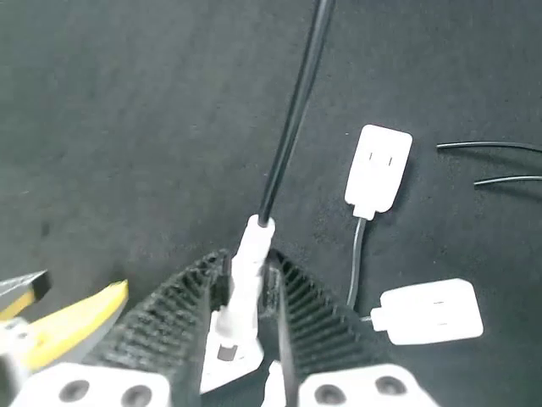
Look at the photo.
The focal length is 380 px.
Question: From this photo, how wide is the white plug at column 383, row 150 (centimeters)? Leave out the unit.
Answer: 3.0

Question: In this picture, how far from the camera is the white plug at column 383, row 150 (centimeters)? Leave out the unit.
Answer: 22.5

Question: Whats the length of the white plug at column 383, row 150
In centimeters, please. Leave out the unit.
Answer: 5.5

